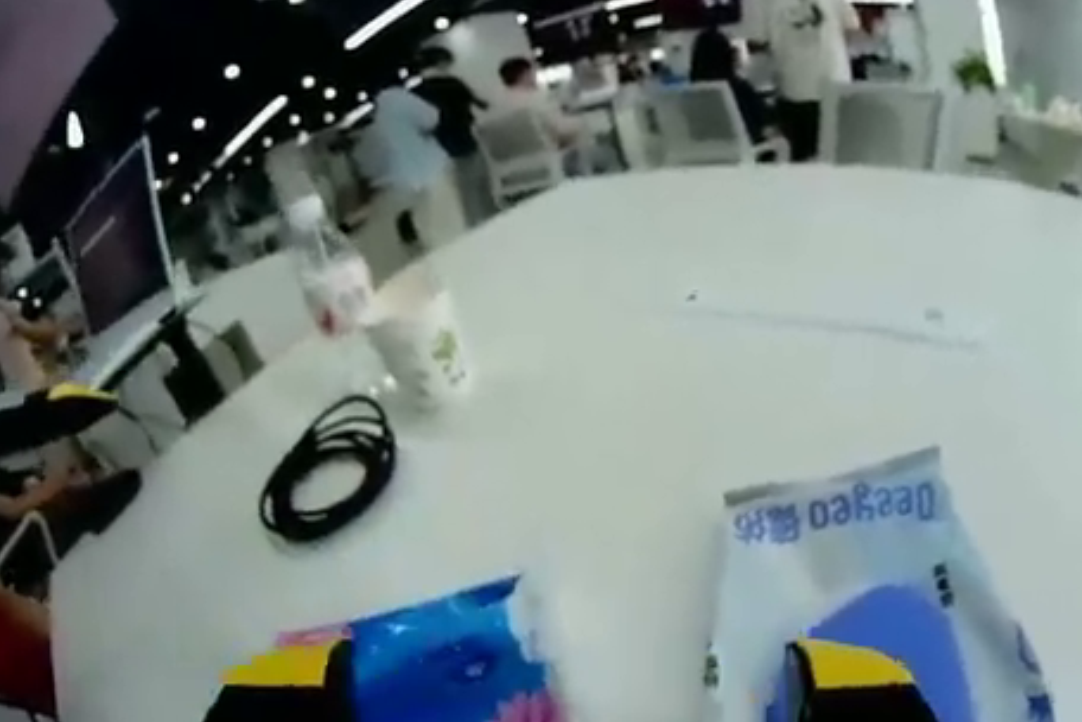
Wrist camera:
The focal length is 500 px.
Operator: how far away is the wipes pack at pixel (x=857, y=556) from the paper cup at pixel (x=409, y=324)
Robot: Somewhere around 11.4 inches.
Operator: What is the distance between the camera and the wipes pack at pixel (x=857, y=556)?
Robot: That's 6.6 inches.
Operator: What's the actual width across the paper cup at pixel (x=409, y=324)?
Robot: Close to 2.2 inches.
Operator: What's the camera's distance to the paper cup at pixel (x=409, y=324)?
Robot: I'd say 12.5 inches.
